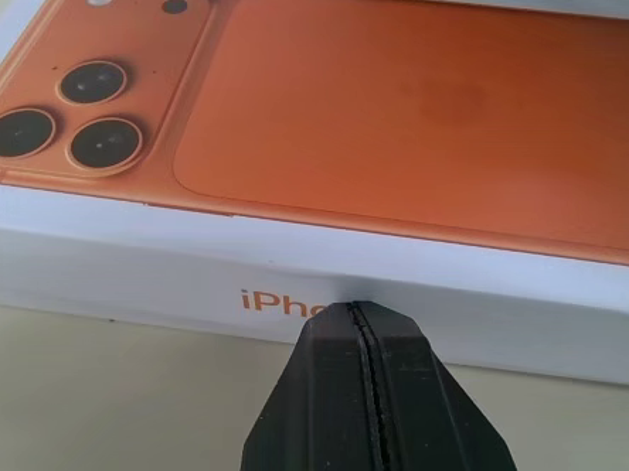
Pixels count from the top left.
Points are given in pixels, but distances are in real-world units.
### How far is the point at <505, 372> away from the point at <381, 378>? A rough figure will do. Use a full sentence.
The estimated distance from the point at <381, 378> to the point at <505, 372> is 63 mm.

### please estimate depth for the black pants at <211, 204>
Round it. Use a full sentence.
I don't see any black pants in this image.

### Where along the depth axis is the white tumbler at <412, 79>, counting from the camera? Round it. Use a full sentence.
This photo doesn't show any white tumbler.

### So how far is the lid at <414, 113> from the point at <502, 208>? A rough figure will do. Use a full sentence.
The estimated distance from the point at <502, 208> to the lid at <414, 113> is 27 mm.

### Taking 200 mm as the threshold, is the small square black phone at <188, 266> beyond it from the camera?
I can't see the small square black phone here.

